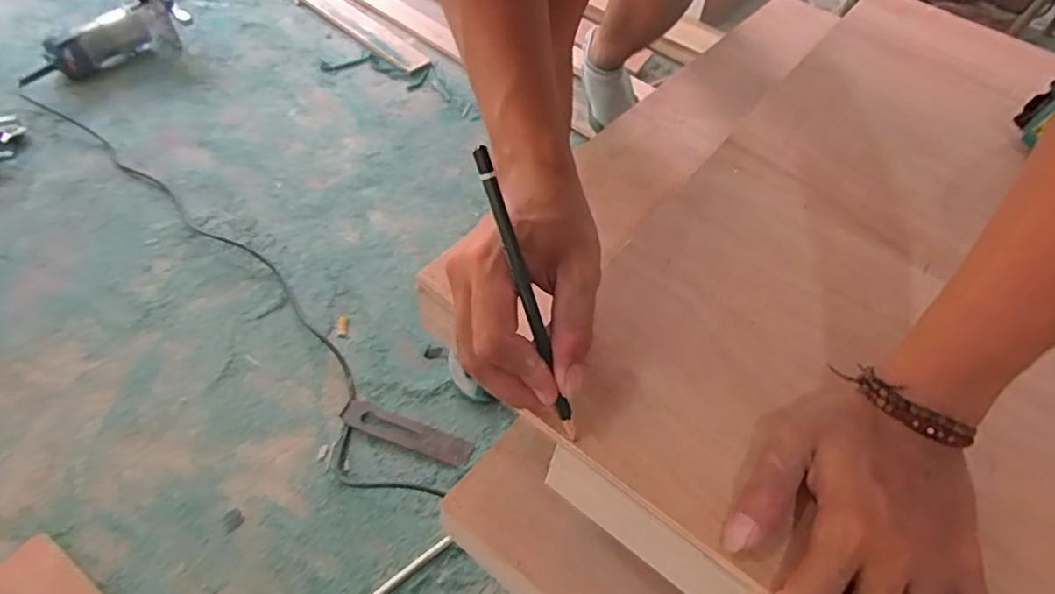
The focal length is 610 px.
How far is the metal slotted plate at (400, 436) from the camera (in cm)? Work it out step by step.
Edges: (343, 409), (469, 458)
Physical span across the line of sight ≈ 17.7 cm
Span in pixels = √((469 - 343)² + (458 - 409)²) = 135 px
Depth = focal length × physical span / span in pixels = 610 × 17.7 / 135 = 80.0 cm
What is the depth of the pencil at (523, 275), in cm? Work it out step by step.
Edges: (478, 146), (573, 440)
Physical span across the line of sight ≈ 15.3 cm
Span in pixels = √((573 - 478)² + (440 - 146)²) = 309 px
Depth = focal length × physical span / span in pixels = 610 × 15.3 / 309 = 30.2 cm
